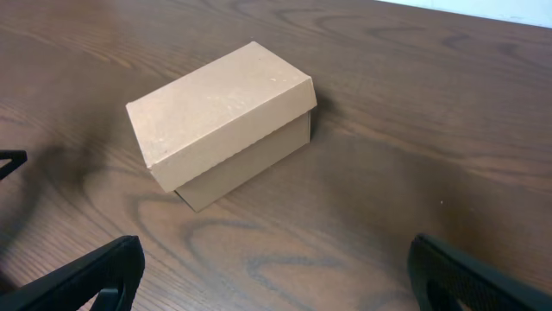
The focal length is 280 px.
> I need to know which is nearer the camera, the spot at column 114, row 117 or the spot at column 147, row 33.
the spot at column 114, row 117
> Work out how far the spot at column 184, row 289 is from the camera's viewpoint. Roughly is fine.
33 centimeters
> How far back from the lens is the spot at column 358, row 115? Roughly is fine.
44 centimeters
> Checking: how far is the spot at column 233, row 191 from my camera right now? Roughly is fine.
39 centimeters
